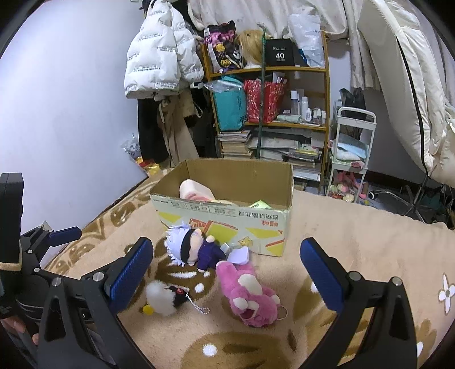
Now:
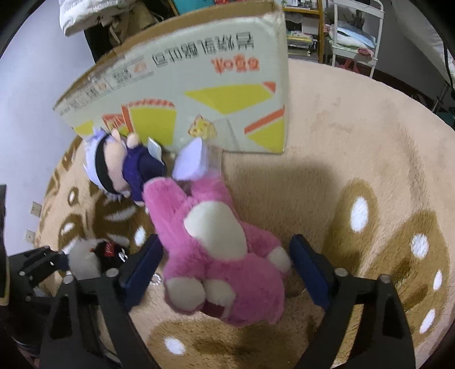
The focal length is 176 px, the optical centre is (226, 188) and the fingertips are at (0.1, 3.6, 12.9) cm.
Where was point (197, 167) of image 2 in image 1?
[245, 259]
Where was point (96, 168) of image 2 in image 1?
[181, 245]
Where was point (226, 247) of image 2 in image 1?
[255, 291]
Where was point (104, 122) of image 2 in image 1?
[190, 221]
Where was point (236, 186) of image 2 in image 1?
[256, 269]
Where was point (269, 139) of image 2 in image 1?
[275, 250]
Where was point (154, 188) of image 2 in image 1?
[224, 264]
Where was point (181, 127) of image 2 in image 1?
[236, 238]
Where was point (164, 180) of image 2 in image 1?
[228, 262]
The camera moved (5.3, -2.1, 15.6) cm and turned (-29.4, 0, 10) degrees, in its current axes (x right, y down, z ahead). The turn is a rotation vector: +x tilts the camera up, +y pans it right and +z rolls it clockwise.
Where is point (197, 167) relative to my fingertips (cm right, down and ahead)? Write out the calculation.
Same point in image 1: (245, 259)
Lens distortion: too large to triangulate
Depth by eye: about 11.0 cm
Right of the camera = (x - centre x) * depth / focal length = (197 - 226) * 11.0 / 176 = -1.8 cm
Down from the camera = (y - centre y) * depth / focal length = (167 - 188) * 11.0 / 176 = -1.3 cm
From the fingertips = (right, down, depth) - fingertips = (-1.8, -1.3, 11.0) - (0.1, 3.6, 12.9) = (-1.9, -4.9, -1.9) cm
Would closing now pinch that exact spot? no
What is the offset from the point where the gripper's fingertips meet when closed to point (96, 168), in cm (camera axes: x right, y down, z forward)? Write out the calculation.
Same point in image 1: (181, 245)
Lens distortion: too large to triangulate
Depth by eye: about 13.1 cm
Right of the camera: about -12.3 cm
Down from the camera: about -1.9 cm
From the fingertips = (right, down, depth) - fingertips = (-12.3, -1.9, 13.1) - (0.1, 3.6, 12.9) = (-12.4, -5.5, 0.2) cm
Would closing now pinch that exact spot? no
